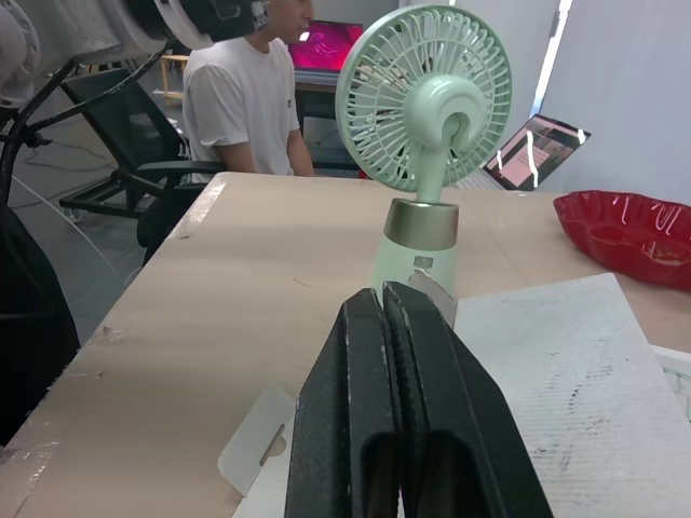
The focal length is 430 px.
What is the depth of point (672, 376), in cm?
25.0
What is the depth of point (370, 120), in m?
0.359
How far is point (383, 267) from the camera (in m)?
0.415
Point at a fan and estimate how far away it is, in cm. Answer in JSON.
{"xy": [423, 94], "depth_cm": 33.0}
